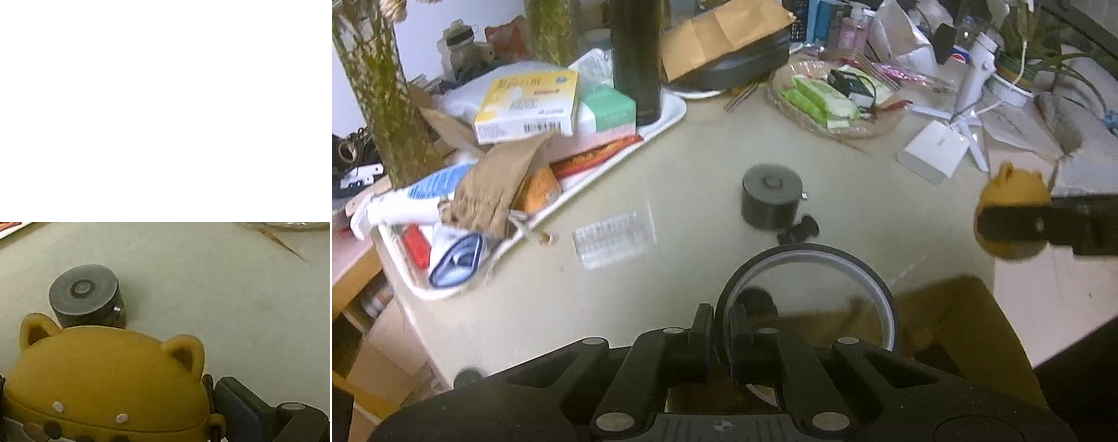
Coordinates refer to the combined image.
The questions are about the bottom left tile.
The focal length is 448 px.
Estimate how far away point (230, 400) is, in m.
0.11
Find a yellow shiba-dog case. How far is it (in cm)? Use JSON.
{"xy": [107, 399], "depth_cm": 10.7}
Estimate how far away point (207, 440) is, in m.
0.11
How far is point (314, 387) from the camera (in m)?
0.29
